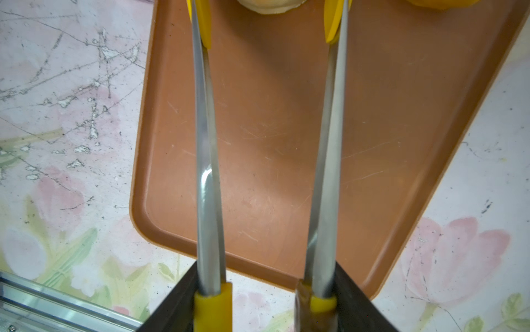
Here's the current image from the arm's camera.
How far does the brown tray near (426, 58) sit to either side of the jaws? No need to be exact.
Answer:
right 13 cm
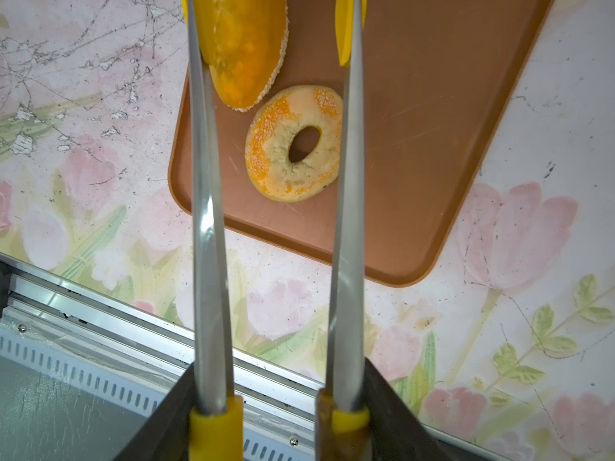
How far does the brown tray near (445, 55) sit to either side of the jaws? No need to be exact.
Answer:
right 14 cm
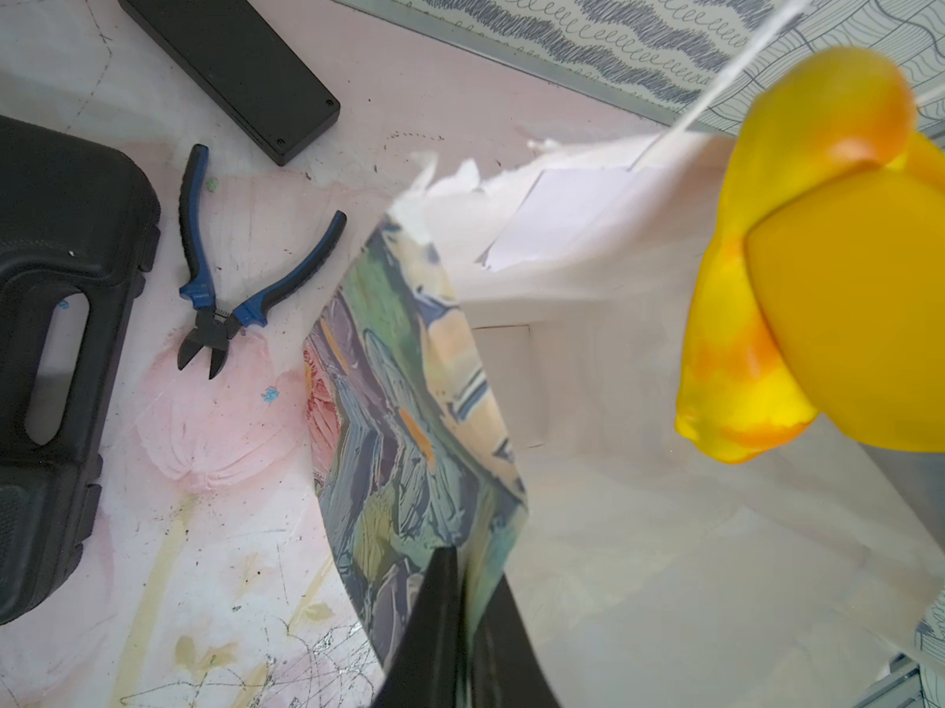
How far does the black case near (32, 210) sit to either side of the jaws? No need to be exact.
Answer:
left 22 cm
